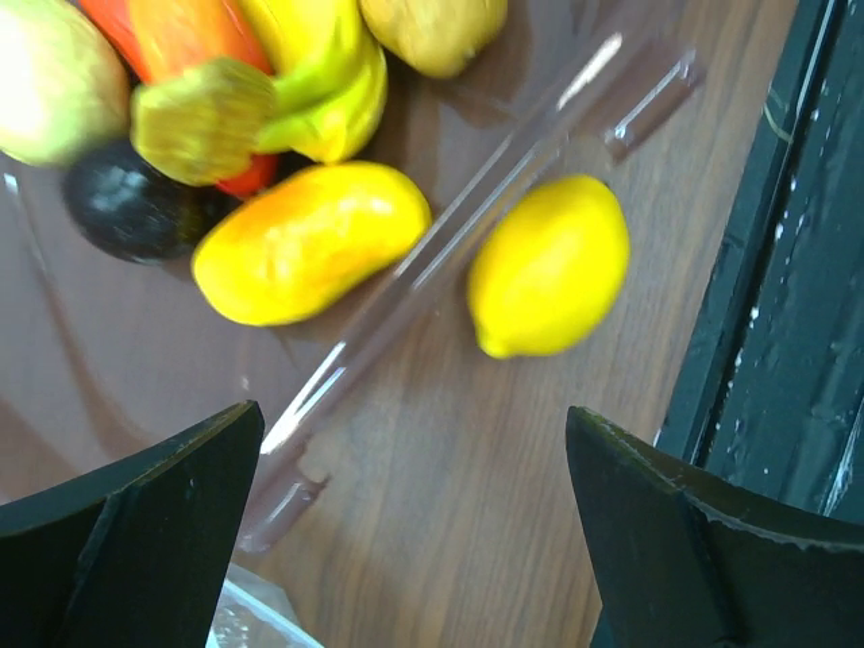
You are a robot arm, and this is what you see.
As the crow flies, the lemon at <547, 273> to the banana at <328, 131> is 11.0cm.
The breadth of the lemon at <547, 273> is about 8.3cm.
